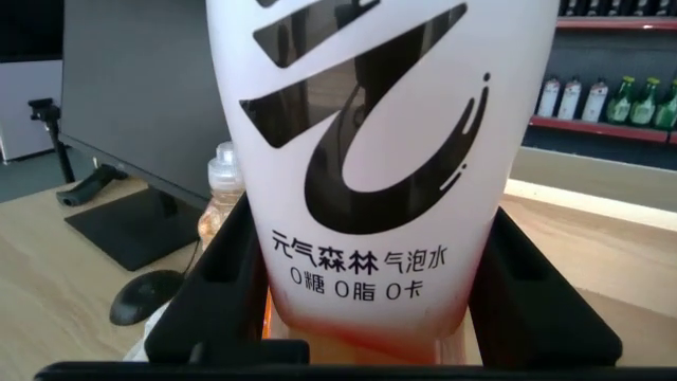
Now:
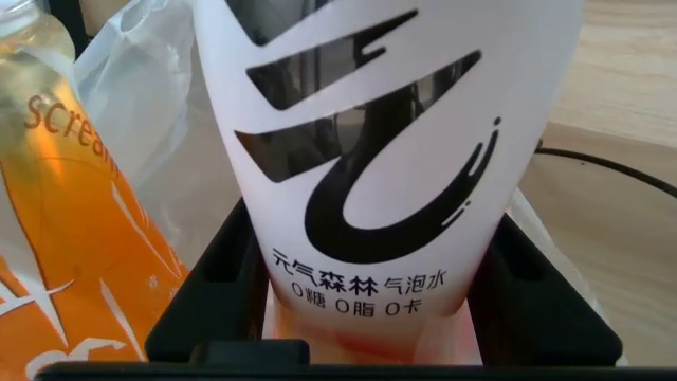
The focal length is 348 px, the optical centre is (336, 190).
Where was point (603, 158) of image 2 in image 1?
hidden
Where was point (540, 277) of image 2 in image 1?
on the gripper
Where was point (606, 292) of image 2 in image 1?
[468, 333]
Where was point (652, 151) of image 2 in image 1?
hidden
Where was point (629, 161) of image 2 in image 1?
hidden
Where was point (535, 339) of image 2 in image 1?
on the gripper
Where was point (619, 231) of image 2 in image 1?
hidden
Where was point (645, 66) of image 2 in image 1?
hidden
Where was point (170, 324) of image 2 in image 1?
on the gripper
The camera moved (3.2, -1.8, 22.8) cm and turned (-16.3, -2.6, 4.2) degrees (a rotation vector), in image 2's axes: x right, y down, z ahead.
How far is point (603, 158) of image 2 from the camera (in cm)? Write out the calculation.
Match in image 1: hidden, so can't triangulate
Estimated depth ~ 25.7 cm
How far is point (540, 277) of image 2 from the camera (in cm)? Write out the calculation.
Match in image 1: it moves with the camera, so can't triangulate
Estimated depth ~ 8.1 cm
